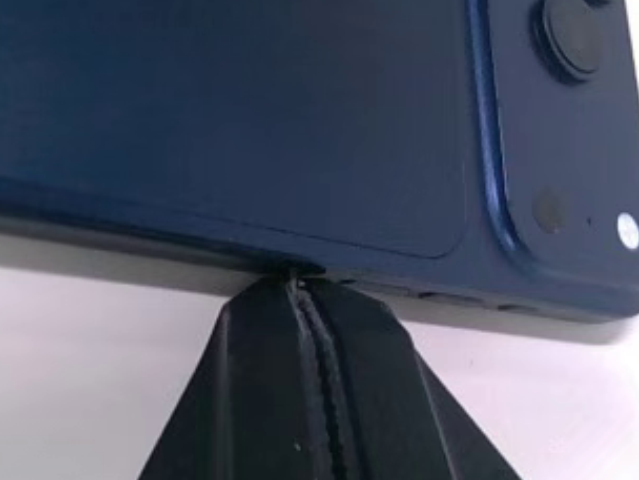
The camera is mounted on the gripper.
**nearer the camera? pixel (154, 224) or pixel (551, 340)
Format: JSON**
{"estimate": "pixel (154, 224)"}

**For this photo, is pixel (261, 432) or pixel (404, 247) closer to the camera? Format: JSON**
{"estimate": "pixel (261, 432)"}

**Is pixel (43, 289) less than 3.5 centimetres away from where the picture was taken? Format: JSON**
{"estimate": false}

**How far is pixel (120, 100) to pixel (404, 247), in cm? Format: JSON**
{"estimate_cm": 4.0}

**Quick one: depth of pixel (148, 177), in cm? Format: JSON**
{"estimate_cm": 8.6}

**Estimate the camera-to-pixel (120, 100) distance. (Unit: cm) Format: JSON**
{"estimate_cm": 8.6}

